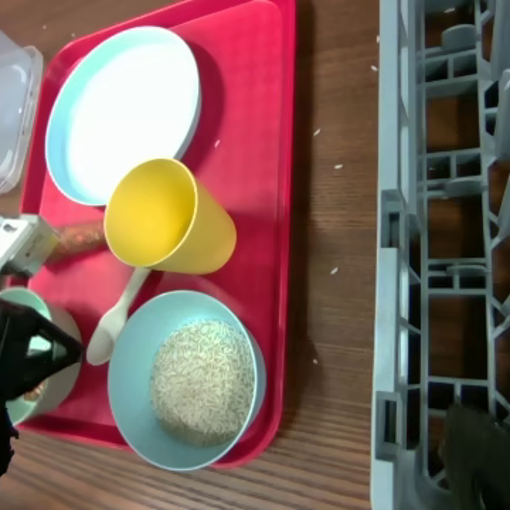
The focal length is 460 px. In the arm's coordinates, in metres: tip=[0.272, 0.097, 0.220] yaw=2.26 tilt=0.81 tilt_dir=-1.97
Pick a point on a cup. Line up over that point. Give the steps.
Cup: pixel (169, 225)
Going straight down, the gripper lands at: (382, 394)
Gap right in the picture ≈ -0.143 m
Gap up in the picture ≈ 0.123 m
Picture right, in the arm's axes = (cos(yaw), sin(yaw)) = (cos(2.26), sin(2.26)) = (-0.636, 0.772)
Picture up, in the arm's axes = (-sin(yaw), cos(yaw)) = (-0.772, -0.636)
Move = gap right × picture right + gap up × picture up = -0.143 × (-0.636, 0.772) + 0.123 × (-0.772, -0.636) = (-0.004, -0.189) m
Goal = tip + move = (0.272, 0.097) + (-0.004, -0.189) = (0.268, -0.092) m
Distance to move = √((-0.004)² + (-0.189)²) = 0.189 m
Already lined up (within 0.02 m)? 0.189 ≥ 0.02, so no
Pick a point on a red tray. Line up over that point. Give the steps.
Red tray: pixel (235, 33)
Going straight down, the gripper lands at: (382, 394)
Gap right in the picture ≈ -0.103 m
Gap up in the picture ≈ 0.314 m
Picture right, in the arm's axes = (cos(yaw), sin(yaw)) = (cos(2.26), sin(2.26)) = (-0.636, 0.772)
Picture up, in the arm's axes = (-sin(yaw), cos(yaw)) = (-0.772, -0.636)
Move = gap right × picture right + gap up × picture up = -0.103 × (-0.636, 0.772) + 0.314 × (-0.772, -0.636) = (-0.177, -0.279) m
Goal = tip + move = (0.272, 0.097) + (-0.177, -0.279) = (0.095, -0.182) m
Distance to move = √((-0.177)² + (-0.279)²) = 0.330 m
Already lined up (within 0.02 m)? 0.330 ≥ 0.02, so no
